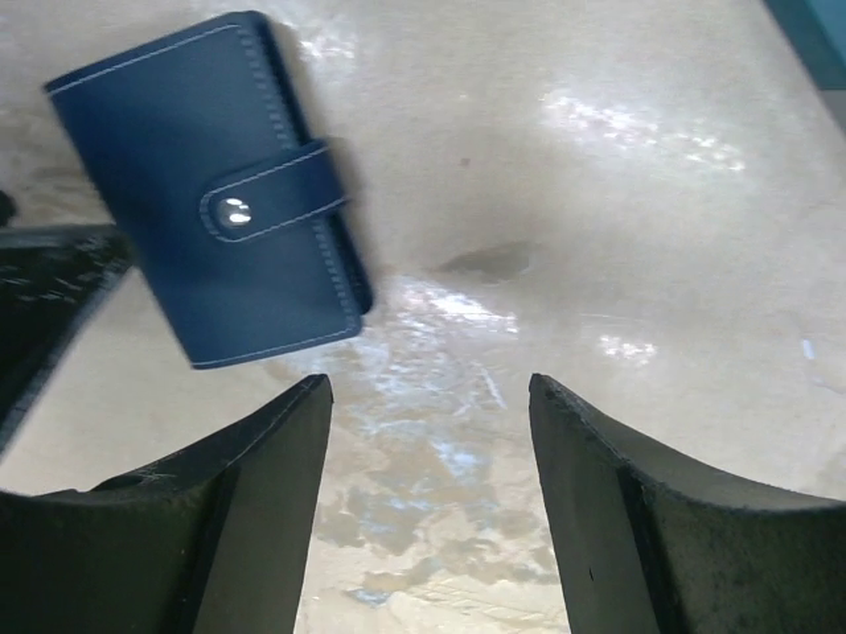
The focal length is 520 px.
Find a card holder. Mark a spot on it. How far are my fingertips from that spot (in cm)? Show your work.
Where the fingertips would meet: pixel (428, 387), depth ≈ 14.9 cm
Card holder: pixel (204, 161), depth ≈ 15.9 cm
Ahead = object depth - fingertip depth = 15.9 - 14.9 = 1.0 cm
Right of the fingertips ≈ -6.9 cm
Down from the fingertips ≈ -6.8 cm
Straight-line distance = √(ahead² + right² + down²) = √(1.0² + (-6.9)² + (-6.8)²) = 9.7 cm
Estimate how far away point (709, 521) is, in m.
0.053
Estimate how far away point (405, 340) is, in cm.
19.9
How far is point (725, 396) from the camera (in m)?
0.196
